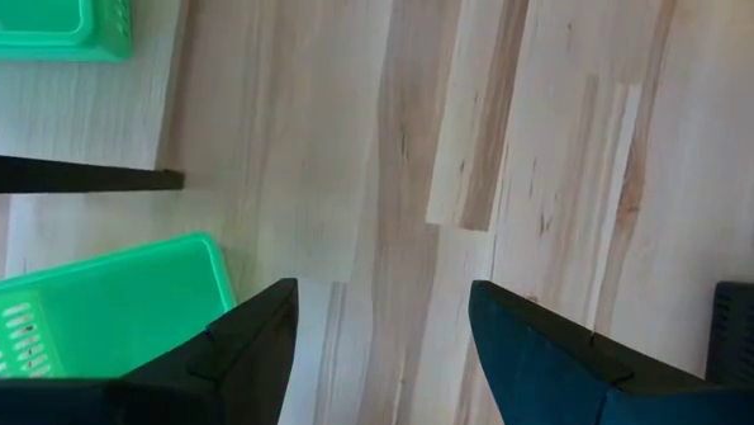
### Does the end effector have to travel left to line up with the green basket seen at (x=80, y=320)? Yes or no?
Yes.

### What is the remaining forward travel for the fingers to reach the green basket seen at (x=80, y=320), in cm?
13.3cm ahead.

